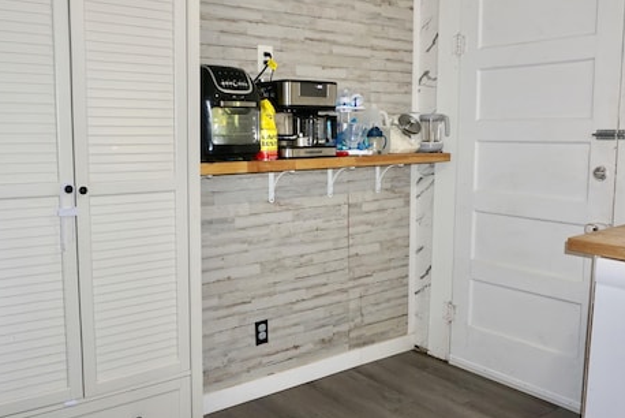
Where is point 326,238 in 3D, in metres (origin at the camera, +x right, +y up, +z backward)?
(0.08, -0.16, -3.18)

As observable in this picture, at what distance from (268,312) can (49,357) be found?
1.19 metres

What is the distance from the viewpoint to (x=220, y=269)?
2780 millimetres

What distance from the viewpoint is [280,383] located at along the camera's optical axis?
305cm

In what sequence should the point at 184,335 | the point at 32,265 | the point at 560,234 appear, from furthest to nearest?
the point at 560,234
the point at 184,335
the point at 32,265

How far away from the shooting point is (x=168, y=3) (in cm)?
212

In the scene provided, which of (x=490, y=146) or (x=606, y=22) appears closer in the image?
(x=606, y=22)

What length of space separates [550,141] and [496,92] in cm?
41

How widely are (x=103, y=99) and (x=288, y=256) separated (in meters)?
1.34

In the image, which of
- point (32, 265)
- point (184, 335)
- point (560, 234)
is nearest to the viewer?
point (32, 265)

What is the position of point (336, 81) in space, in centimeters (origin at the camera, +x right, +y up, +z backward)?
(13, 68, -313)

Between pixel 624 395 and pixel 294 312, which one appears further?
pixel 294 312

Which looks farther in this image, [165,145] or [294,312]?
[294,312]

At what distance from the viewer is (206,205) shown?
2.70m

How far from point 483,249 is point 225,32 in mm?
1777

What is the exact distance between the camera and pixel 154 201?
217cm

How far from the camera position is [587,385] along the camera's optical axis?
2.11 meters

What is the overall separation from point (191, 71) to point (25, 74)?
1.91ft

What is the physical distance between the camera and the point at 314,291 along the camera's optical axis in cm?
316

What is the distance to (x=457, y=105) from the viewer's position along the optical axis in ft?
10.7

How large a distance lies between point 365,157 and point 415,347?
139cm

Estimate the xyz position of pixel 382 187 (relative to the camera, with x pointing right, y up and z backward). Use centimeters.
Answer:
(41, 12, -341)

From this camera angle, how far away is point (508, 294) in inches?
123
